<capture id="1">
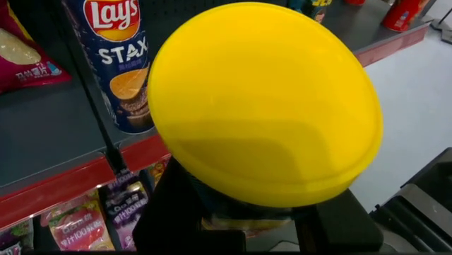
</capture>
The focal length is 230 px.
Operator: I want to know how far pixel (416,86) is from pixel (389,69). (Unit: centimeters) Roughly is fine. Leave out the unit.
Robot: 28
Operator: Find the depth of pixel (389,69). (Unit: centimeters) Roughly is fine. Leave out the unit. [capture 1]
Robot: 226
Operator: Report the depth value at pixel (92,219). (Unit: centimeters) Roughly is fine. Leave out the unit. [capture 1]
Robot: 59
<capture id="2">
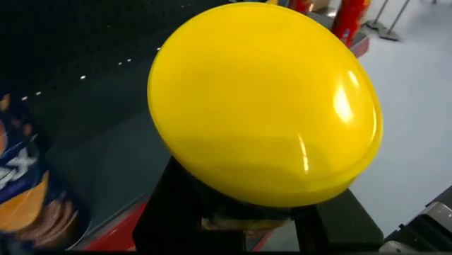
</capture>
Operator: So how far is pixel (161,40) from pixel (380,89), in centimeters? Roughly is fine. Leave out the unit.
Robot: 226
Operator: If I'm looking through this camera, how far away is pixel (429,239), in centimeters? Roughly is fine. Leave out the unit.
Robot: 40
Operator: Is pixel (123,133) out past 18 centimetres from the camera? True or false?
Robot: True
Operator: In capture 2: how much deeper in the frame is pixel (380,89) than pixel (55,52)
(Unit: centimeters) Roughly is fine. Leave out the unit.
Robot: 172
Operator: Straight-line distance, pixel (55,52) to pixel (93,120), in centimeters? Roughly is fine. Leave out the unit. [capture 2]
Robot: 14
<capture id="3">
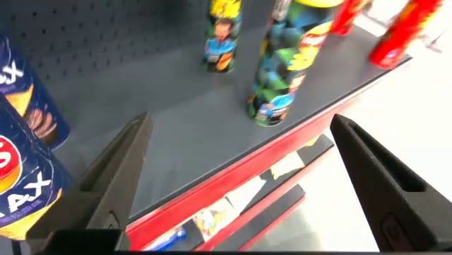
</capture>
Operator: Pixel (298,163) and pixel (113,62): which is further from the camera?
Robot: pixel (298,163)
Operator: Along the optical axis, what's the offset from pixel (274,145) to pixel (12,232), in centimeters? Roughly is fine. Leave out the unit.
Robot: -19
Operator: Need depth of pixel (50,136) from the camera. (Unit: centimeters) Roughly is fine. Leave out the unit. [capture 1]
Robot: 30
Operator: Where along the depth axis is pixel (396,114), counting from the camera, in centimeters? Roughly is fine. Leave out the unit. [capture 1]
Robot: 187
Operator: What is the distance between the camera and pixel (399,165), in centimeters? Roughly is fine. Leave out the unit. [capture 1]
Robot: 153
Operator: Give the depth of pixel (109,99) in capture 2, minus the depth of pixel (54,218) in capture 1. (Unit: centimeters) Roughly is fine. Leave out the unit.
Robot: -17
